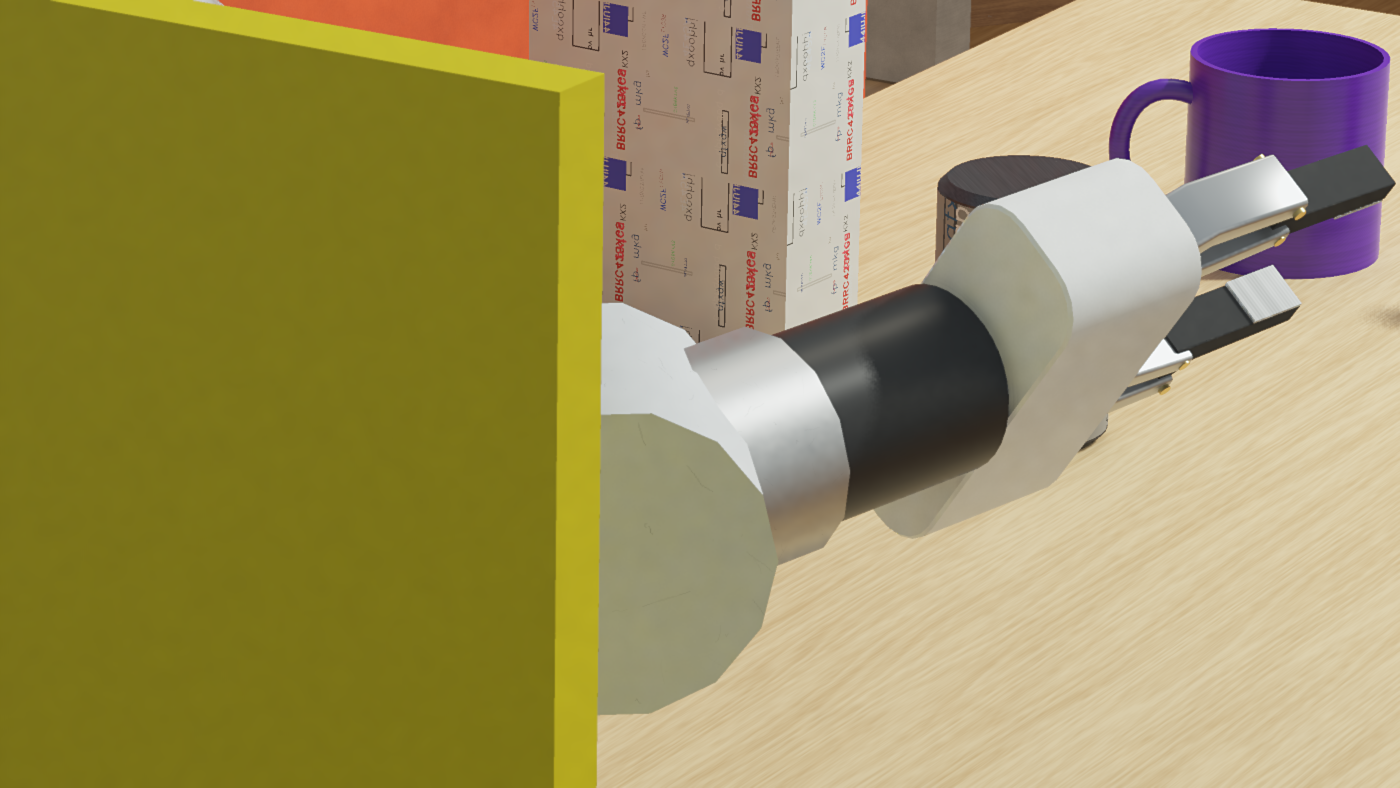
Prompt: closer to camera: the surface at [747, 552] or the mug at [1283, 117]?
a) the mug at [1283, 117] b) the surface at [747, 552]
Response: b

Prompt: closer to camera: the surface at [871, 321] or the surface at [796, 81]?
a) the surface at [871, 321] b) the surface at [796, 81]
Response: a

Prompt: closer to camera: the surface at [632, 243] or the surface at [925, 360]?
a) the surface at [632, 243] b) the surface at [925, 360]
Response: b

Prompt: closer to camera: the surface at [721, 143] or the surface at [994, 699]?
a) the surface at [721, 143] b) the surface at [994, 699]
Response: b

